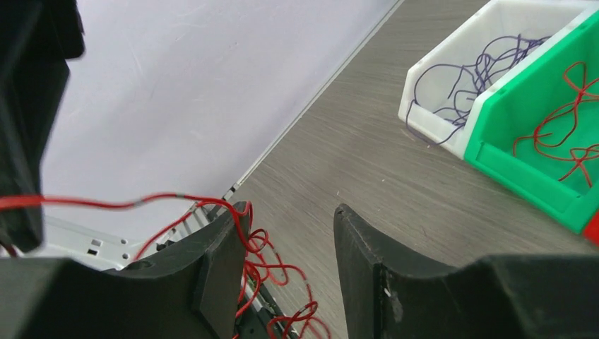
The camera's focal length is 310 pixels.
### Depth of the point at 369,204 from the viewer?
Approx. 40 centimeters

### Judging from the image, how far is the white bin seen at 438,131 from the point at 301,28?
Approx. 44 centimeters

### Work out how far the point at 552,20 is from the camera's viewpoint.
Approx. 33 centimeters

### Where in the image can you see the green bin?
522,176

